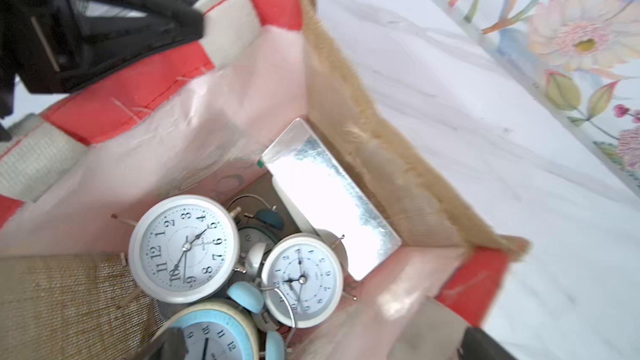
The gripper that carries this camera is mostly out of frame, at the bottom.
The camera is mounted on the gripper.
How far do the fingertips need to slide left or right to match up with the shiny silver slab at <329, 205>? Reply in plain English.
Close to 0.5 cm to the right.
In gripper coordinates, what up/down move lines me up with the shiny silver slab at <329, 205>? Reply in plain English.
Shift 6.2 cm down.
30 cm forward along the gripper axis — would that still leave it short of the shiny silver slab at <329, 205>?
No.
